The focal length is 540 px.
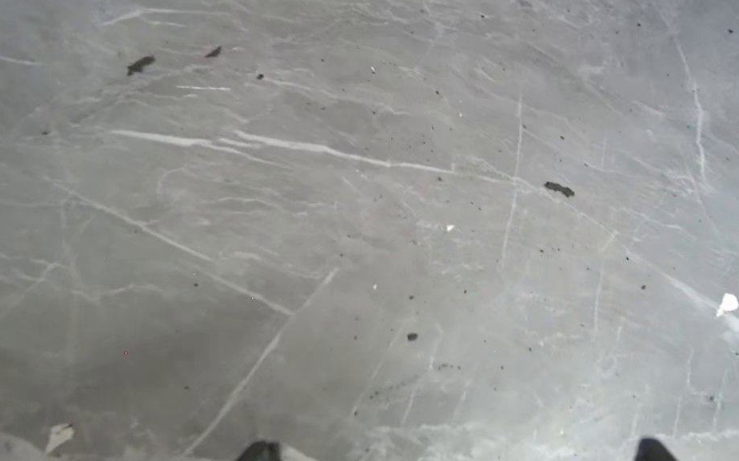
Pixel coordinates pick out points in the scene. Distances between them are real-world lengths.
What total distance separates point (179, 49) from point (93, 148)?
0.150ft

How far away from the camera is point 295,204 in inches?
8.13

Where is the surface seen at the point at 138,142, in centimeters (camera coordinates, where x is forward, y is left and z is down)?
(20.5, 8.0, -3.1)

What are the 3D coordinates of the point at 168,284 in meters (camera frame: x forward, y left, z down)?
(0.196, 0.065, 0.015)

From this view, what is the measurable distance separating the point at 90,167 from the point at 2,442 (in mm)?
80

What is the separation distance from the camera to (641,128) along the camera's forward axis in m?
0.233

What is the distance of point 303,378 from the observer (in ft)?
0.634

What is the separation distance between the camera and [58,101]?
0.673 feet

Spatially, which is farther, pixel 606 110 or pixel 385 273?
pixel 606 110

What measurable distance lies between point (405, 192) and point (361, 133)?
0.093 ft

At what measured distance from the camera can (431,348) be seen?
20.0cm

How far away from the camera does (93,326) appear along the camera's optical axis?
0.191 metres

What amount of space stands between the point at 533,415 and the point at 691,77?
0.174 m

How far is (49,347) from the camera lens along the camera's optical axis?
18.8 cm

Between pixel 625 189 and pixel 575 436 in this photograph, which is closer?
pixel 575 436

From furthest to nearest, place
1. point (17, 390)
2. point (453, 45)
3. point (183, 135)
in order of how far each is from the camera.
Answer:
point (453, 45)
point (183, 135)
point (17, 390)

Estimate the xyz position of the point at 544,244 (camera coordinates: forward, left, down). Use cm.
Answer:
(21.4, -7.2, 0.5)

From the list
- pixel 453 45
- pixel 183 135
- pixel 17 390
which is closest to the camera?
pixel 17 390

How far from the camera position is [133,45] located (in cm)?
21.3

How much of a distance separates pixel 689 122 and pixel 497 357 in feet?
0.477

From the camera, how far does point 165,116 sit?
0.208m

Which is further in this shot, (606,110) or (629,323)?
(606,110)

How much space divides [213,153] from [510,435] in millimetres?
144
